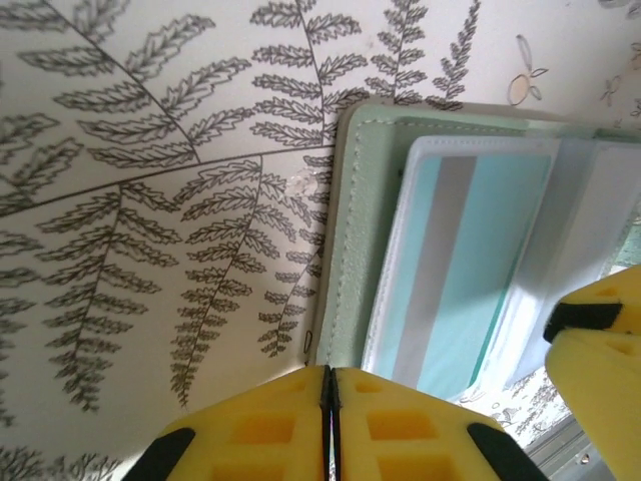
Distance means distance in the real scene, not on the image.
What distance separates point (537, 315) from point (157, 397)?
14.7cm

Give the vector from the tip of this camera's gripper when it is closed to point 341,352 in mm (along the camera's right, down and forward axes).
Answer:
(3, -5, 9)

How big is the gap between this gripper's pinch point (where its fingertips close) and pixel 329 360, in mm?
9

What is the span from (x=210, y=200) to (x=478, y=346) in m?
0.11

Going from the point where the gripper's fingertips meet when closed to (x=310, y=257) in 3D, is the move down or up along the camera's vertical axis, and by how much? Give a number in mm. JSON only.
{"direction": "up", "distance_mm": 31}

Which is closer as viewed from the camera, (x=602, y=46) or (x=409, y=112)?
(x=409, y=112)

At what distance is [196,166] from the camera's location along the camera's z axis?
6.7 centimetres

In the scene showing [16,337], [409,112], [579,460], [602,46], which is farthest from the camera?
[579,460]

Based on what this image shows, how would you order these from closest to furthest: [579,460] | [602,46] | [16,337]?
1. [16,337]
2. [602,46]
3. [579,460]

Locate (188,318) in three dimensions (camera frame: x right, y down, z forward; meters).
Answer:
(-0.027, 0.015, 0.078)

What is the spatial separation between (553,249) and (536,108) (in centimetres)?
5.7

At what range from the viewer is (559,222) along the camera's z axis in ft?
0.45

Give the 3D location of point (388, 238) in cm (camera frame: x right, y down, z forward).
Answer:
(1.6, -0.1, 9.5)

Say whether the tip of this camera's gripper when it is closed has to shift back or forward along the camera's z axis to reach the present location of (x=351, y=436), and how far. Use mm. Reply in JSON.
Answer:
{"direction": "back", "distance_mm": 32}

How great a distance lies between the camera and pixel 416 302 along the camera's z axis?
4.23 inches

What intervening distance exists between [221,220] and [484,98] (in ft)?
0.24

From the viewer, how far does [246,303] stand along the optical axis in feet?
0.28

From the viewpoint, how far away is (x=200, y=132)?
65 mm

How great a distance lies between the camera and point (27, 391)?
2.63 inches

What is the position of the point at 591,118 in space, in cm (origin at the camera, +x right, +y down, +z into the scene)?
(8.9, -4.1, 12.9)

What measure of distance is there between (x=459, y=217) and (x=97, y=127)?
84 mm

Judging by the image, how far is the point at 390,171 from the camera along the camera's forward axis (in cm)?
8.8

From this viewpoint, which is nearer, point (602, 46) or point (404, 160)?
point (404, 160)

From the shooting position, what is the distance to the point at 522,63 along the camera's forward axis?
0.329ft

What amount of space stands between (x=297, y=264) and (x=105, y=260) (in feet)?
0.12

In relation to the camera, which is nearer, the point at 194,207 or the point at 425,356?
the point at 194,207

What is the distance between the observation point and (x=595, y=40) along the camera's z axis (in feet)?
0.37
